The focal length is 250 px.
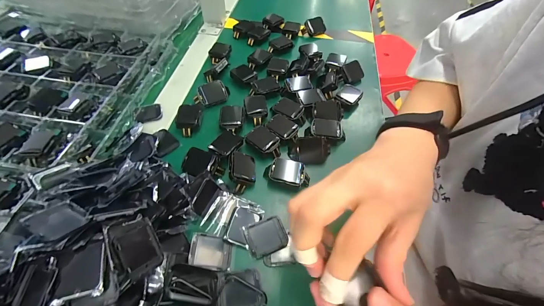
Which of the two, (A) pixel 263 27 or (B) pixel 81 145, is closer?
(B) pixel 81 145

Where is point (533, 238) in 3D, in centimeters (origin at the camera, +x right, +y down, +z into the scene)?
(19.0, 6.2, 18.2)

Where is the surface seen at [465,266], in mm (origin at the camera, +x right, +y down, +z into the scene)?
(182, 107, 236)

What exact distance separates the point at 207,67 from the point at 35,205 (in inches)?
11.62

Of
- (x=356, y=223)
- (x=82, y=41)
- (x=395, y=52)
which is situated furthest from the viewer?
(x=395, y=52)

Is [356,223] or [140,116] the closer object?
[356,223]

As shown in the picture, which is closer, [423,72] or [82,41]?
[423,72]

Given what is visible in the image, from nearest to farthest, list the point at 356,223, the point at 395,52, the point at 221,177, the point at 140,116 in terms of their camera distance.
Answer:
the point at 356,223
the point at 221,177
the point at 140,116
the point at 395,52

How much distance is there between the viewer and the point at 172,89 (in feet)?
1.286

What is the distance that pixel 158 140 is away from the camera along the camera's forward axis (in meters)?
0.322

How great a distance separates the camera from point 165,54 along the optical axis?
44.0cm

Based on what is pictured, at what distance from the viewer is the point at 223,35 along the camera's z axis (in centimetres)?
49.2

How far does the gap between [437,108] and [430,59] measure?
6.5 centimetres

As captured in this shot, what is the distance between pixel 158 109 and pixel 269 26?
276 millimetres

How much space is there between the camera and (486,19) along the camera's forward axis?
23.7 cm

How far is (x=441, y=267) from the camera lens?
279 millimetres

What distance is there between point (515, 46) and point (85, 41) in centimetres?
57.4

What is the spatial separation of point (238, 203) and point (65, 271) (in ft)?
0.493

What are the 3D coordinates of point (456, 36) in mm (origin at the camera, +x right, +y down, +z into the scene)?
(194, -122, 263)

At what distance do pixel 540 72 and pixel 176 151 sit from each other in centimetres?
36.2

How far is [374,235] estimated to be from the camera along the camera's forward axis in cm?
15.2

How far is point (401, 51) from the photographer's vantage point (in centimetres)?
101.0

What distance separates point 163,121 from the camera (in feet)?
1.149
